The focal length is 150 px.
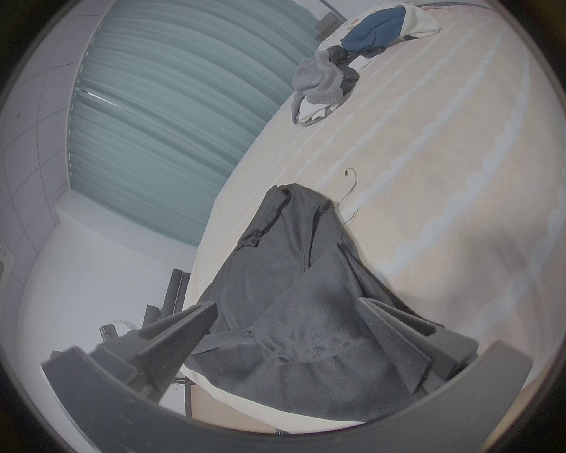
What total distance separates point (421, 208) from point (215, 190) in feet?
6.485

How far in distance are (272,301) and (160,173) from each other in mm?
2038

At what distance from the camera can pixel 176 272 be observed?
6.309 feet

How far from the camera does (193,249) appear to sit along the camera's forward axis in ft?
7.976

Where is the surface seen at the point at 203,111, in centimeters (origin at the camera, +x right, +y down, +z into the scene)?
(-75.0, -109.6, 113.4)

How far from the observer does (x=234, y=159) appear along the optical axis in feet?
5.034

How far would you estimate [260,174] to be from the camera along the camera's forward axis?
0.519 meters

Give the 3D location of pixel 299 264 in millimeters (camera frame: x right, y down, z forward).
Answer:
(22, 47, 187)

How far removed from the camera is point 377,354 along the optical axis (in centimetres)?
7.7

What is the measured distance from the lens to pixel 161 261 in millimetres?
1850

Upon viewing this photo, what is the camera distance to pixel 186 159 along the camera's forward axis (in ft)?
4.706

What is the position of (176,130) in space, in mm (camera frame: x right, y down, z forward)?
(-1068, -971, 1189)

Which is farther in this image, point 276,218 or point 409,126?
point 276,218

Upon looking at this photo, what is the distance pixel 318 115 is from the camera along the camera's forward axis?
0.309m

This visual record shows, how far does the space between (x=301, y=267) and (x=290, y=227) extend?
0.069m

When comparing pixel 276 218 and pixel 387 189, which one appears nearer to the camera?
pixel 387 189

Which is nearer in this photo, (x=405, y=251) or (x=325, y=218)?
(x=405, y=251)

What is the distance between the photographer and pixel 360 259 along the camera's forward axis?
13.2 centimetres

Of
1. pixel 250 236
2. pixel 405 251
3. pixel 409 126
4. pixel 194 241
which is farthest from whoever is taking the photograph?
pixel 194 241

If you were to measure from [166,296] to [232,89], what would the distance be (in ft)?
8.238

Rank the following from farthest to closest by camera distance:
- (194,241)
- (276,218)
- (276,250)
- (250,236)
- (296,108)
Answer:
(194,241) → (296,108) → (250,236) → (276,218) → (276,250)

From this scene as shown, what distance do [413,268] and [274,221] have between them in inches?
8.78

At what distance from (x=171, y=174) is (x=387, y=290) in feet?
6.874
